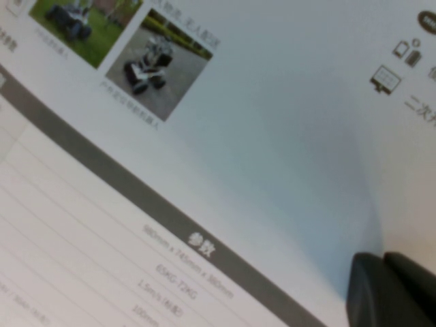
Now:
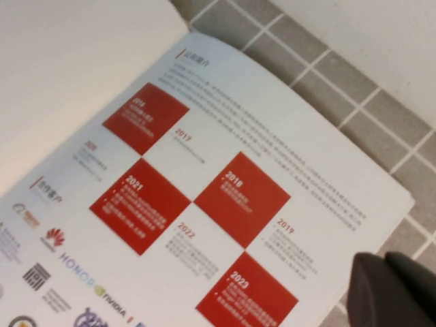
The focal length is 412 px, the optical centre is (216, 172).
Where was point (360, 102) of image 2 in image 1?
out of view
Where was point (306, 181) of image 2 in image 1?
out of view
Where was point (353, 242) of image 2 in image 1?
out of view
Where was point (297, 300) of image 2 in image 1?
out of view
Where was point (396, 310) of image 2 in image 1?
on the gripper
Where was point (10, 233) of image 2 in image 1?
out of view
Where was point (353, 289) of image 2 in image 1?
on the gripper
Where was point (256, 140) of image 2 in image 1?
out of view
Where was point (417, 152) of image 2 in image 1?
out of view
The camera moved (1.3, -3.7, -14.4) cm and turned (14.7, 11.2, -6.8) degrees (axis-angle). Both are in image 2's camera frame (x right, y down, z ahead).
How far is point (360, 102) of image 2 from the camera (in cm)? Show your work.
Match in image 1: out of view, so can't triangulate
Depth by eye ~ 31.8 cm
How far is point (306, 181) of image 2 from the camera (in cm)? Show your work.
Match in image 1: out of view, so can't triangulate
Depth by eye ~ 29.6 cm
